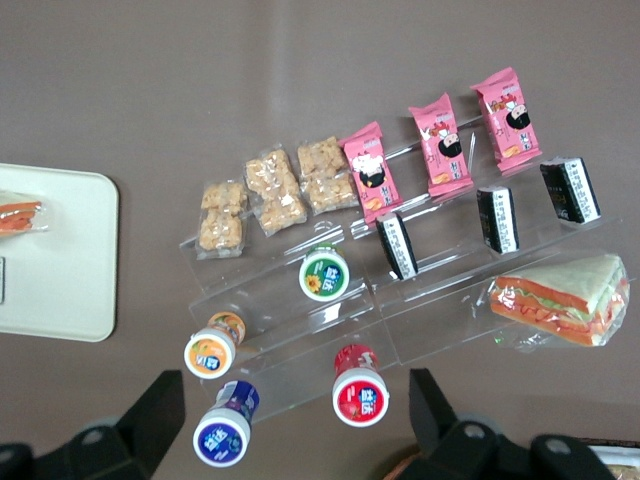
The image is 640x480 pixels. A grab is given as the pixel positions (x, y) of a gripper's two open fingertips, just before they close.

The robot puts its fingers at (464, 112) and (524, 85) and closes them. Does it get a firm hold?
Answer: Yes

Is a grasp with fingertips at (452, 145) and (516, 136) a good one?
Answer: No

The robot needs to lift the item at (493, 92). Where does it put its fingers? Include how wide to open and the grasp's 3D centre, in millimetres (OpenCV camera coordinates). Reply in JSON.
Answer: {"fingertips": [[474, 144], [531, 117]], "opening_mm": 84, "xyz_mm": [244, -150, 524]}

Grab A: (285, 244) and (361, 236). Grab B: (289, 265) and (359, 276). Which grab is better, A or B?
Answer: B

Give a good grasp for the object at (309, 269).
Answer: [[293, 267], [356, 275]]

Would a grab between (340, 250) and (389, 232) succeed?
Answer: No

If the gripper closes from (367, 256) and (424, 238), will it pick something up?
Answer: Yes

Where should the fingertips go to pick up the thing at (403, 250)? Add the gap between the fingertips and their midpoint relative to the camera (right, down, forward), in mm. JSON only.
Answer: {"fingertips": [[375, 251], [414, 237]], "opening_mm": 51, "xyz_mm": [87, 5, 473]}

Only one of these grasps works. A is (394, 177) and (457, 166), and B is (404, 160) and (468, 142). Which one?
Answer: B

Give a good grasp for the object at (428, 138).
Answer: [[409, 167], [466, 146]]

